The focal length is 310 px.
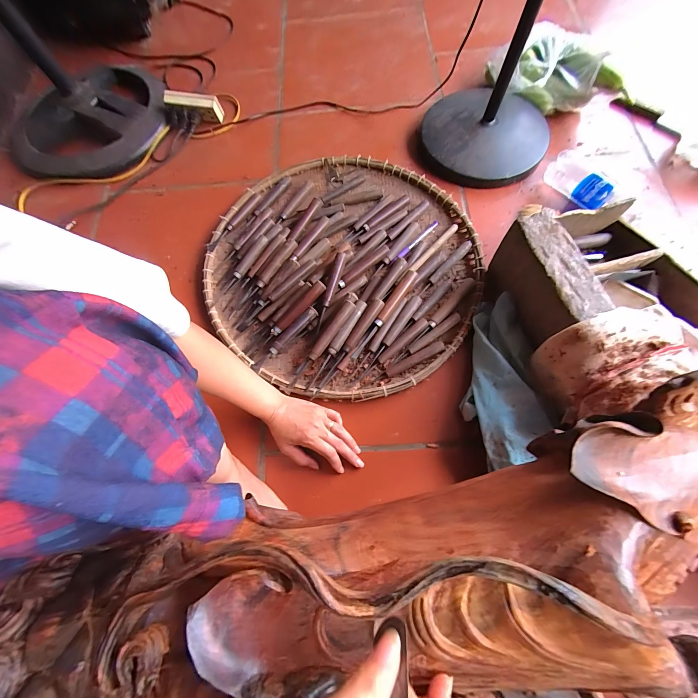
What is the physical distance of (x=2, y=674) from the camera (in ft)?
0.744

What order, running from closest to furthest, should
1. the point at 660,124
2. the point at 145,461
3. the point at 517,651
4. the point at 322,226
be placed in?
the point at 145,461, the point at 517,651, the point at 322,226, the point at 660,124

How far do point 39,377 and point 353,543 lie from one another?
0.228 meters

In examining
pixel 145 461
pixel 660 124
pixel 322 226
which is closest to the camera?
pixel 145 461

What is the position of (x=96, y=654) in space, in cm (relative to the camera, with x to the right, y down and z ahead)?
(-17.4, 21.0, 21.2)

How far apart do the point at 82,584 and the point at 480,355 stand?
1.745 ft

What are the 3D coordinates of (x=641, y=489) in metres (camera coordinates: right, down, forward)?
(0.194, 0.093, 0.204)

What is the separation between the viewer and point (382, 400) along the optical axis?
518 mm

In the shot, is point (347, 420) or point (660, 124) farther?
point (660, 124)

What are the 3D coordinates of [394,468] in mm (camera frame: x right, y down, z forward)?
(72, 187, 483)

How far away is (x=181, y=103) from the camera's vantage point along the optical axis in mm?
762

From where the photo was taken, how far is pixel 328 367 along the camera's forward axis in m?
0.542

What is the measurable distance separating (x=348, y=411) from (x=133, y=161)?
82.1 cm

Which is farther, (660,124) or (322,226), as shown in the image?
(660,124)

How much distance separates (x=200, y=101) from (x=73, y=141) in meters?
0.336

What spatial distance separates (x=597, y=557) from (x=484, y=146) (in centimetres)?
73.8

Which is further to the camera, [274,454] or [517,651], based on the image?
[274,454]

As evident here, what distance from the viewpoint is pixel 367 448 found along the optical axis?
1.633 ft

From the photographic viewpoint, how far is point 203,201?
28.20 inches

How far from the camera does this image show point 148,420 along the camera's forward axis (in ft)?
0.566

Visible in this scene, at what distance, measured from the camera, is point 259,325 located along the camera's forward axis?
0.577 meters

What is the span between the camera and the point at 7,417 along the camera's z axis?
0.374ft

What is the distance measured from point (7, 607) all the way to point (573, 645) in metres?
0.429
